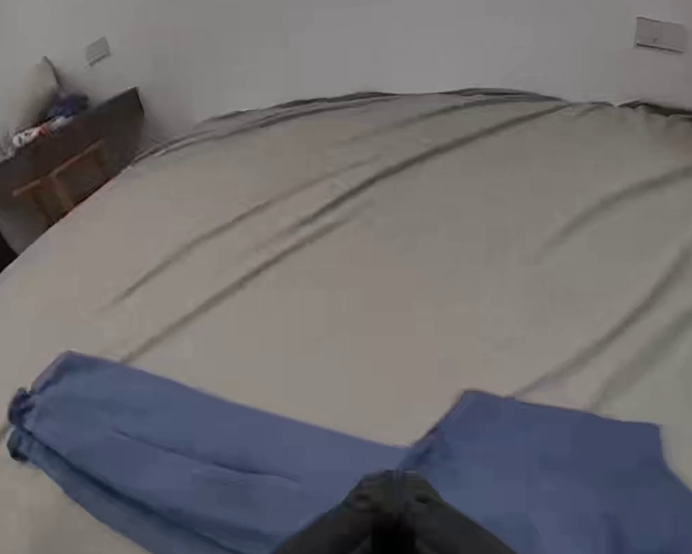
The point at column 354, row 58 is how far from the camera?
Roughly 1211 mm.

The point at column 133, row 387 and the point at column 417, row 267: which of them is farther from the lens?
The point at column 417, row 267.

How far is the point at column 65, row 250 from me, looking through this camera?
Roughly 790 mm.

